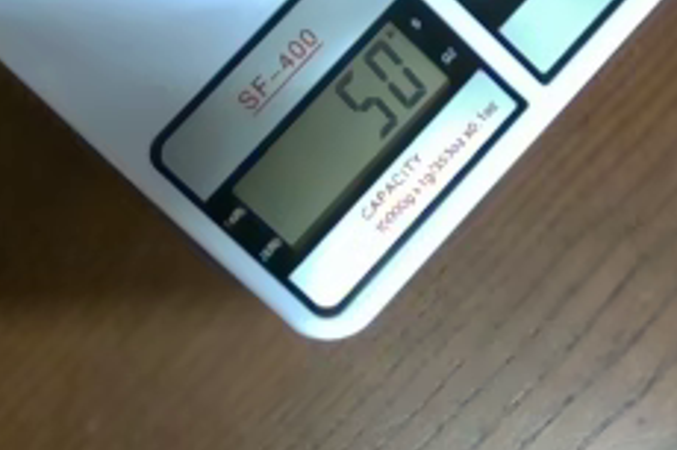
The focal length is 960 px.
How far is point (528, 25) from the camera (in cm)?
22.0
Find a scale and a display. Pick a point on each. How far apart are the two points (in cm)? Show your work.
Scale: pixel (316, 25), depth ≈ 21.2 cm
Display: pixel (390, 86), depth ≈ 21.4 cm
Difference in the image plane ≈ 2.1 cm
Depth difference = 21.4 - 21.2 = 0.2 cm
Straight-line distance = √(difference in the image plane² + depth difference²) = √(2.1² + 0.2²) = 2.1 cm
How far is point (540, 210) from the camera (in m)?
0.232
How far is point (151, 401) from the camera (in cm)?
22.3
